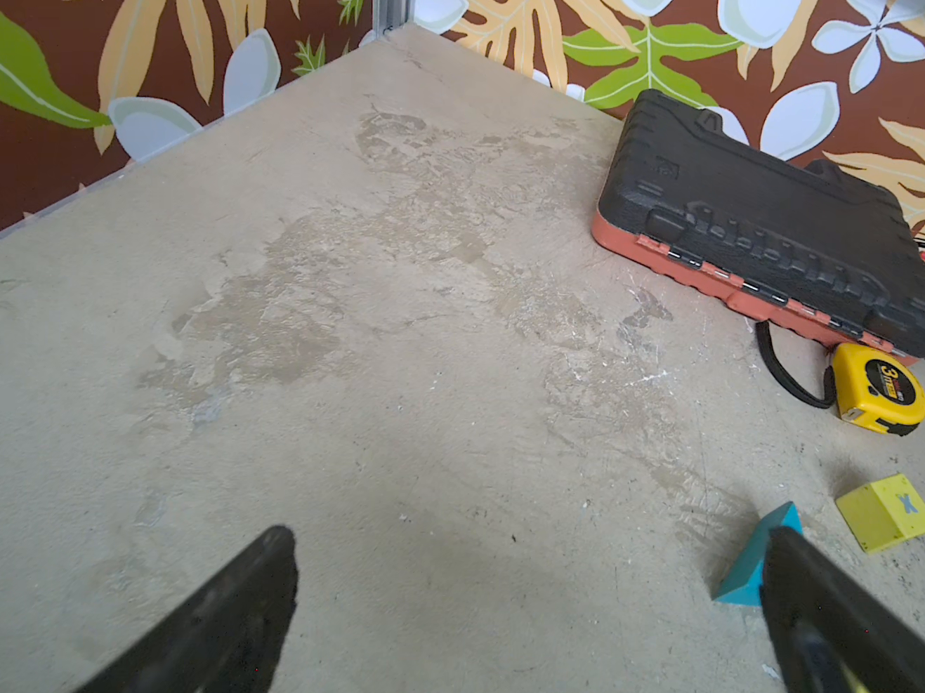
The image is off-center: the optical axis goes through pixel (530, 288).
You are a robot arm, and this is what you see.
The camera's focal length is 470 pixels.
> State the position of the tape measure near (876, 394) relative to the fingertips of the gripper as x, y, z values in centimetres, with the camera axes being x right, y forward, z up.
(23.5, 22.5, -1.6)
